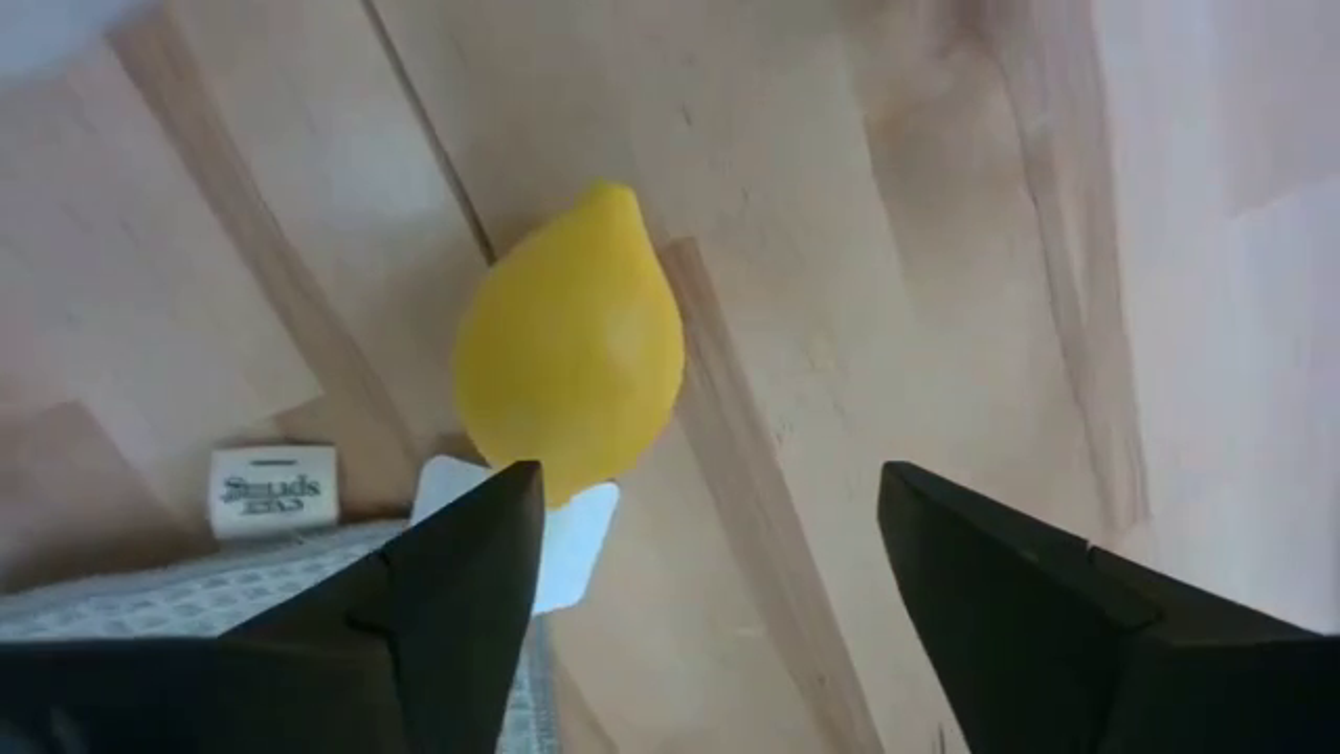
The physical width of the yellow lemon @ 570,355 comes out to 5 cm.
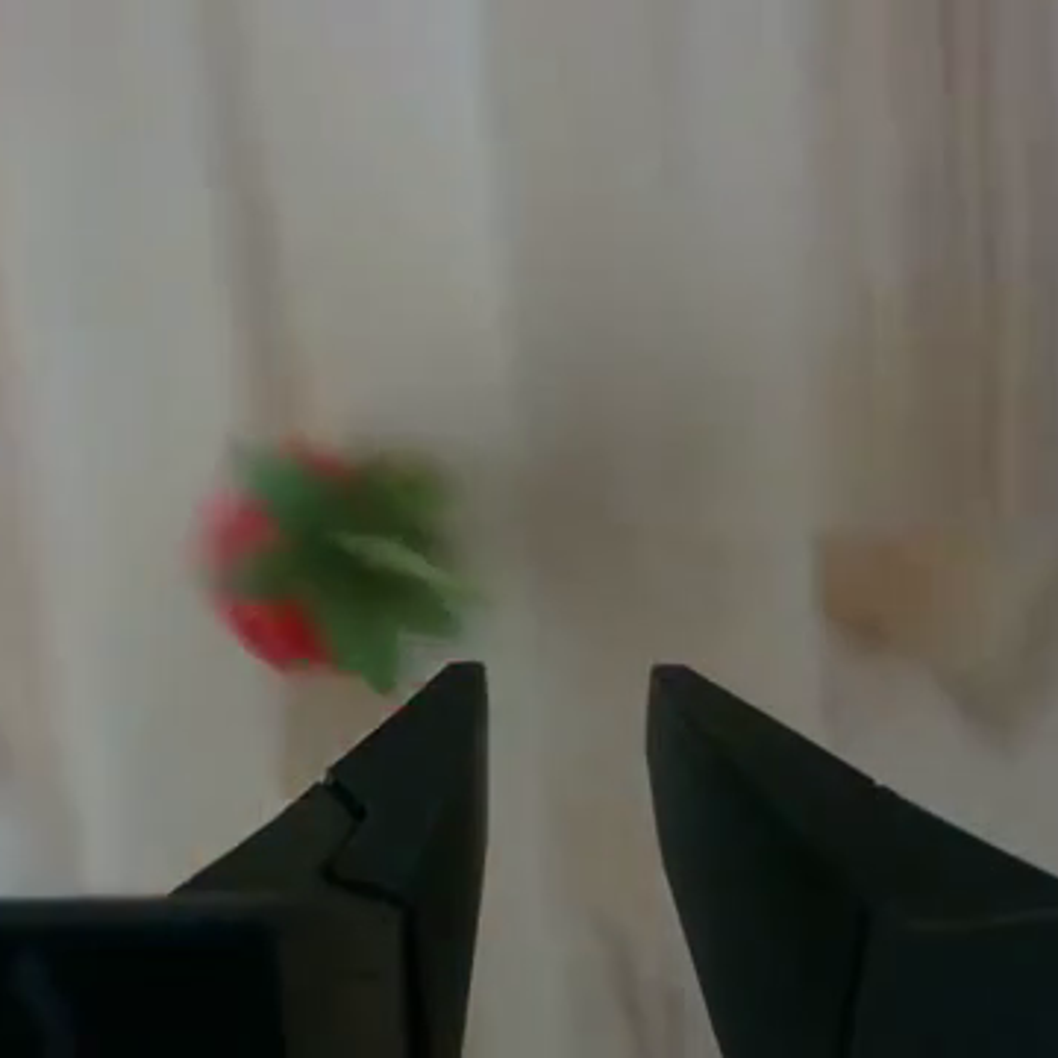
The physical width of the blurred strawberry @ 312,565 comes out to 6 cm.
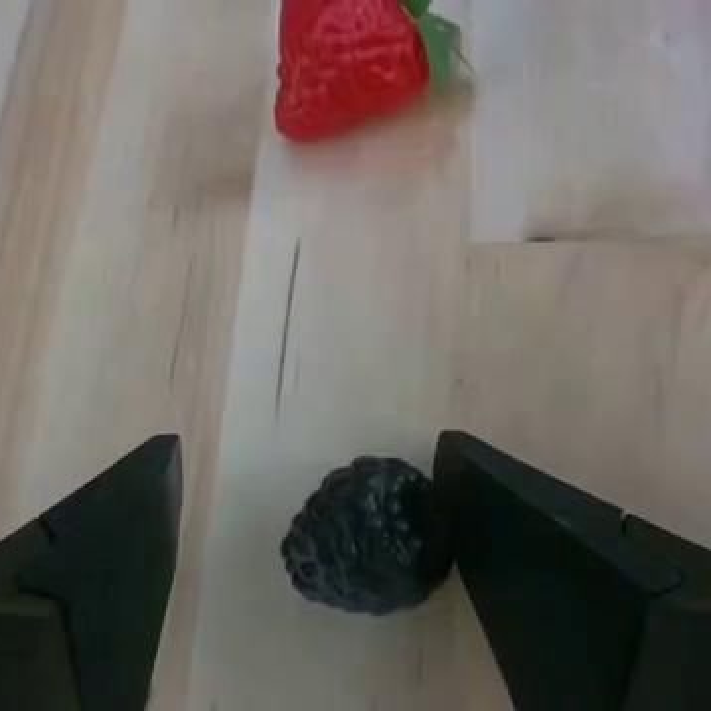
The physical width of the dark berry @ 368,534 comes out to 3 cm.
